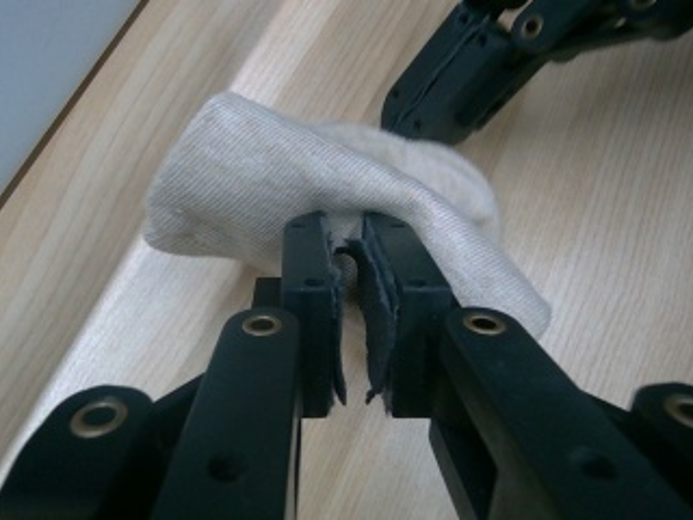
Question: i need the depth for the beige sock at pixel x=328, y=183
Answer: 3.5in

Question: How much farther away does point x=605, y=261 sit than point x=44, y=343?
Answer: 0.9in

Question: the depth at point x=681, y=341?
Answer: 5.9in

Question: For my depth test, please say which of point x=468, y=79 and point x=189, y=63 is the farther object.
Answer: point x=189, y=63

Question: Report the depth value at point x=76, y=148.
Answer: 5.9in

Question: Can you tell how far point x=687, y=176 is from the camera?
Answer: 6.5in

Question: Work out how far the beige sock at pixel x=328, y=183 is from point x=681, y=341.
Answer: 5.0in

